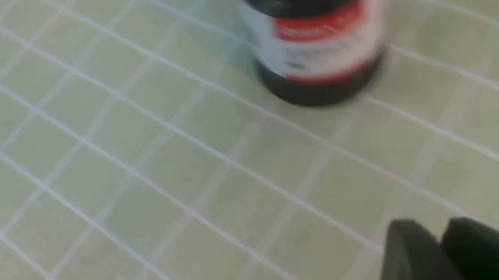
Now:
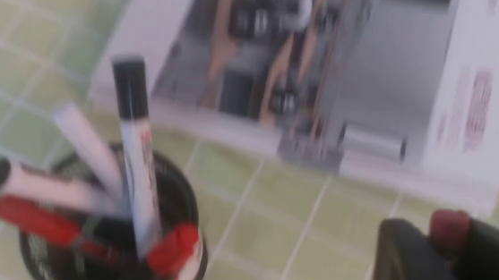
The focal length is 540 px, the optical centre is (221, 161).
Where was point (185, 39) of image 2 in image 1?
out of view
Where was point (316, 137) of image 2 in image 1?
out of view
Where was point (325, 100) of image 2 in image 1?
out of view
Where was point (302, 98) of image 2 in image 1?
out of view
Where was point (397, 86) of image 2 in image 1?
out of view
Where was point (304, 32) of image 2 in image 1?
out of view
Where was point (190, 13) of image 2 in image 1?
out of view
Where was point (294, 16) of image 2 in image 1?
out of view
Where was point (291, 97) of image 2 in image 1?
out of view
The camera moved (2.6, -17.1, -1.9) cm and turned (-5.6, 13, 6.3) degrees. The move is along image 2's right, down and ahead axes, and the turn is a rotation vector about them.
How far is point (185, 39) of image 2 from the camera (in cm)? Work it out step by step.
Match in image 1: out of view, so can't triangulate
Depth ≈ 41.0 cm
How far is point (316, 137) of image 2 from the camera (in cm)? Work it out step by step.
Match in image 1: out of view, so can't triangulate
Depth ≈ 37.4 cm
